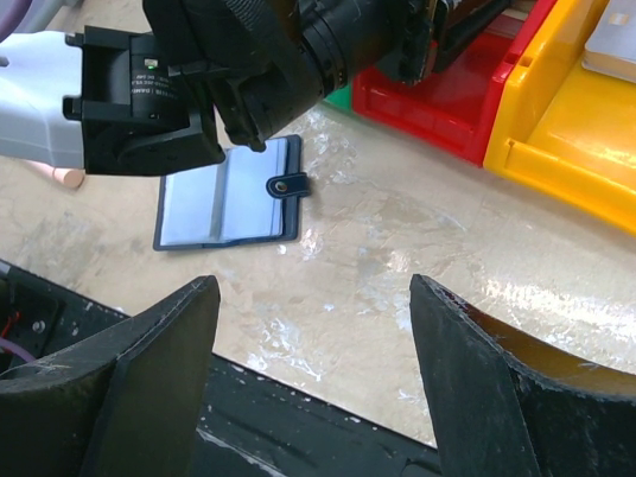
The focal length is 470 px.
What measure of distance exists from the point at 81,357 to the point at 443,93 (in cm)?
36.3

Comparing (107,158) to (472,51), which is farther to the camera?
(472,51)

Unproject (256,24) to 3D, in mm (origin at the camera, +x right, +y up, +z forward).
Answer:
(-27, 96, 207)

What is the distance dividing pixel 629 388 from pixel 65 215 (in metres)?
0.624

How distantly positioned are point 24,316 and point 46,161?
1.223 ft

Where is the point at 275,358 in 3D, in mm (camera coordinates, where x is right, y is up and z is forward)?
(-36, -102, 398)

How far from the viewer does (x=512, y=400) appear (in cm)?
7.3

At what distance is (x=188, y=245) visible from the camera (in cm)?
45.6

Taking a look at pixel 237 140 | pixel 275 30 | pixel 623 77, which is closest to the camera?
pixel 275 30

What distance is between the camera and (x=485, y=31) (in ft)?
1.240

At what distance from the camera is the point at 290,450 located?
36.8cm

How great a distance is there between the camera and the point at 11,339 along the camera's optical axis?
537 mm

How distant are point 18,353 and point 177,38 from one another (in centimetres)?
46.8

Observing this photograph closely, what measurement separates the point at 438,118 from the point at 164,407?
0.963 feet

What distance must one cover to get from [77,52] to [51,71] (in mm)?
19

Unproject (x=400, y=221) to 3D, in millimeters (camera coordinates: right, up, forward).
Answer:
(67, 14, 379)

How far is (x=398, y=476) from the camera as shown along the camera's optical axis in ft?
1.071

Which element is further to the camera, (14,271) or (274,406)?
(14,271)

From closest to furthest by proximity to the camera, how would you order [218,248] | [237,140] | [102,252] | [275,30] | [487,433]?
[487,433]
[275,30]
[237,140]
[218,248]
[102,252]

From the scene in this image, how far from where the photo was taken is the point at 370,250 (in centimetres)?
38.4

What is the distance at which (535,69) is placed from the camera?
0.932ft

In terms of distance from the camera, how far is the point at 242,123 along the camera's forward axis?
0.273m
